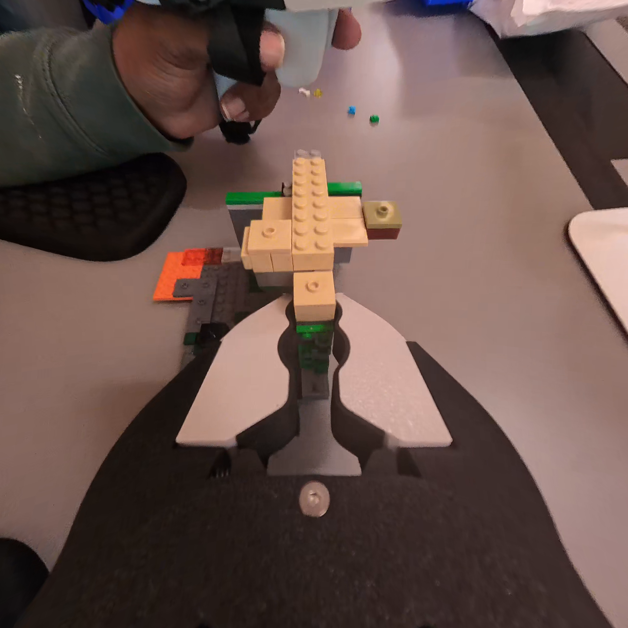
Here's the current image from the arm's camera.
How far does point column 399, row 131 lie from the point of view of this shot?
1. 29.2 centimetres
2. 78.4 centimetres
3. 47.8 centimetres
1.
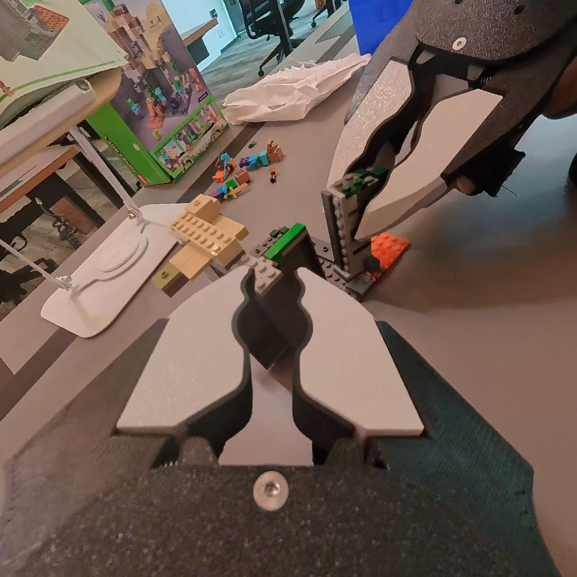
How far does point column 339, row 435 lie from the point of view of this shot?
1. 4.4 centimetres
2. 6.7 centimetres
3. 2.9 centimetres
2.
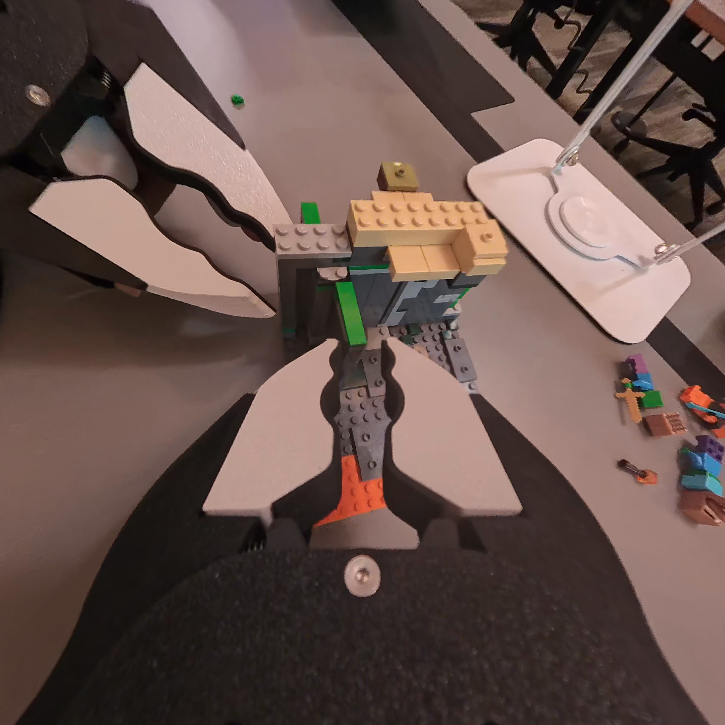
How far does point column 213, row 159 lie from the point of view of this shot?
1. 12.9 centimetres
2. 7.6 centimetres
1.
